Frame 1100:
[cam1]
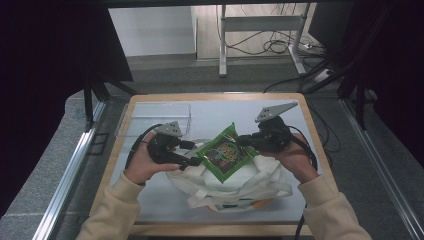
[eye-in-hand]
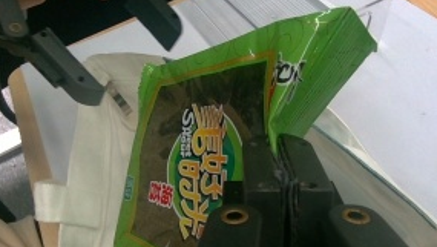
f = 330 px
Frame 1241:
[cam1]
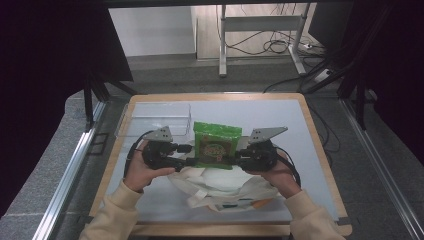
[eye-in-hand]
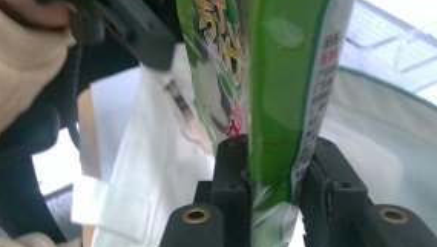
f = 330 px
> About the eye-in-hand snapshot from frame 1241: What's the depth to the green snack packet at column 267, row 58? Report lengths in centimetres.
5.9 centimeters
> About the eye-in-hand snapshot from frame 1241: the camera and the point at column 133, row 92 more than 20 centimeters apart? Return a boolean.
True
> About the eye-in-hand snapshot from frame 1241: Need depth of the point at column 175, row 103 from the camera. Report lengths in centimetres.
26.5 centimeters
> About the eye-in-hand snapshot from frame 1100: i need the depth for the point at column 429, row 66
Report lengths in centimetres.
37.3 centimeters
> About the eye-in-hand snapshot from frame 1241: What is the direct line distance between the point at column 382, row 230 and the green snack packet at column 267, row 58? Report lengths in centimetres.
4.0 centimeters
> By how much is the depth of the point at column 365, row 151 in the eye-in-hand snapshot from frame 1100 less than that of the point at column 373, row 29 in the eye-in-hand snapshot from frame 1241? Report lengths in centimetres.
10.1 centimeters
